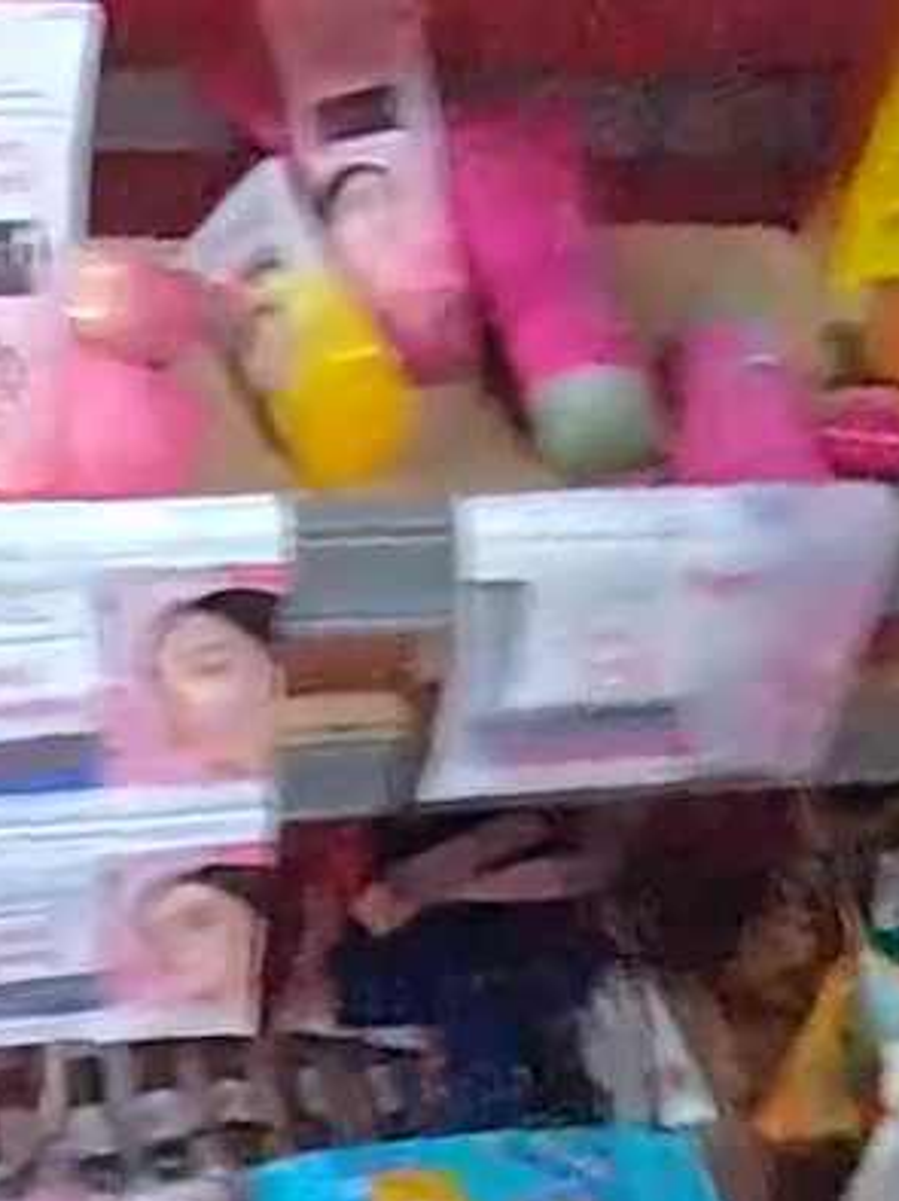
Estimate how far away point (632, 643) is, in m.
0.439
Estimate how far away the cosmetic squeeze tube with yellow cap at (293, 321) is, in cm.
59.0
